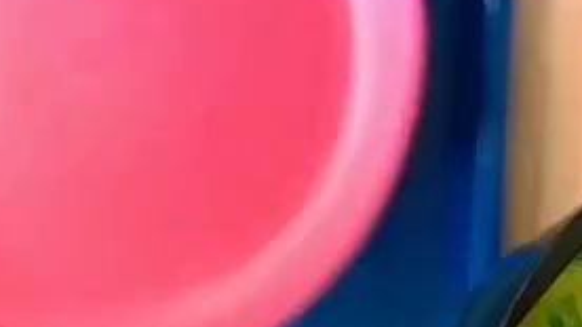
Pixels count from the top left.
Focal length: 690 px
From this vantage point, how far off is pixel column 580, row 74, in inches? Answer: 10.2
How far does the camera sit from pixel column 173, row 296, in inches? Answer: 10.5
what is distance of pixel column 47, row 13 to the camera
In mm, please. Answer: 299
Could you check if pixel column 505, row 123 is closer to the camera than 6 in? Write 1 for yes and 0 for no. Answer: 0
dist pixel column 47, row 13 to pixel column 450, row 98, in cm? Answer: 16.3
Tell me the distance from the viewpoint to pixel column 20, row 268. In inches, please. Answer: 11.3
